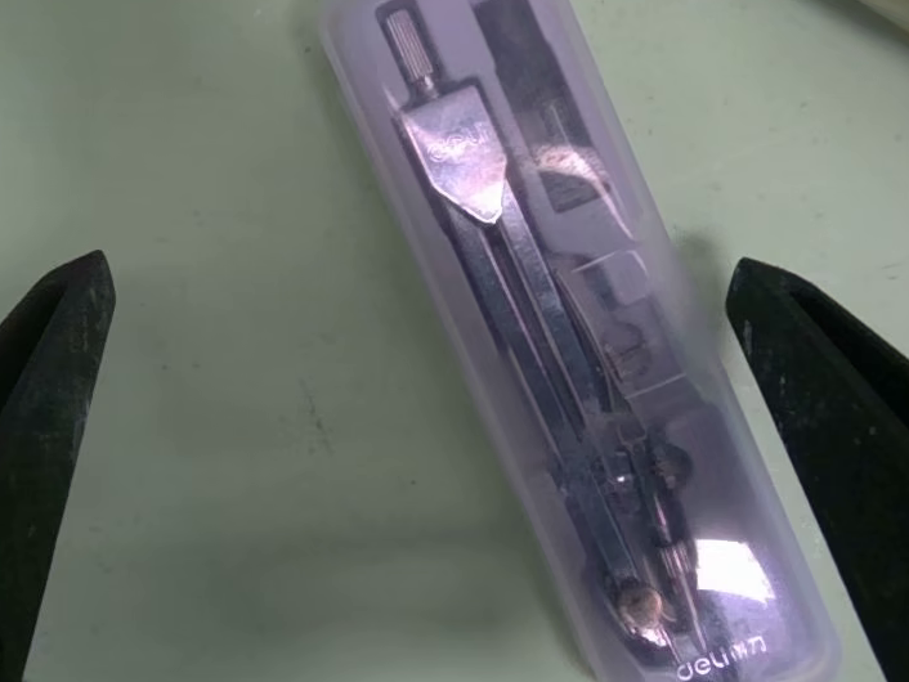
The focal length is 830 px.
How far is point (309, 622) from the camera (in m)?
0.14
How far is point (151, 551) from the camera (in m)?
0.14
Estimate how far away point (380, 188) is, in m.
0.14
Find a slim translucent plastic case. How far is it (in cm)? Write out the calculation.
Position in the image: (451, 32)
Opposite edges: (452, 337), (670, 243)
Size in pixels = √((670 - 452)² + (337 - 243)²) = 237 px
Real size ≈ 3.6 cm
Distance = focal length · real size / size in pixels = 830 · 3.6 / 237 = 12.6 cm
